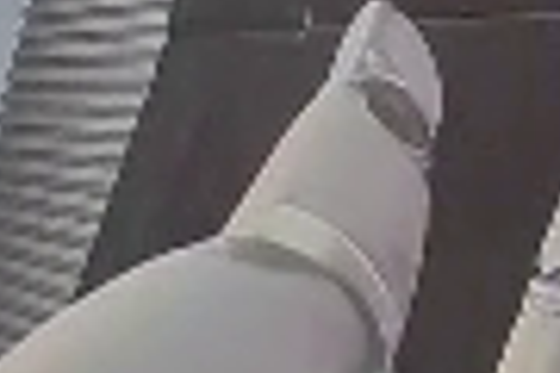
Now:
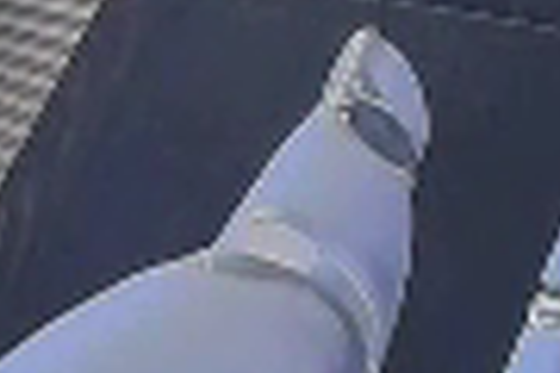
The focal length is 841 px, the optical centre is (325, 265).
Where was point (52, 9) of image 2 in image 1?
[104, 101]
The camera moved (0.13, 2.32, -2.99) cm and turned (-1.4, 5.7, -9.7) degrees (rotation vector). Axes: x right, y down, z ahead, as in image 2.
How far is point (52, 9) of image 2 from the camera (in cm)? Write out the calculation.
In image 1: (104, 101)
Lens distortion: too large to triangulate
Depth by eye: about 129.1 cm
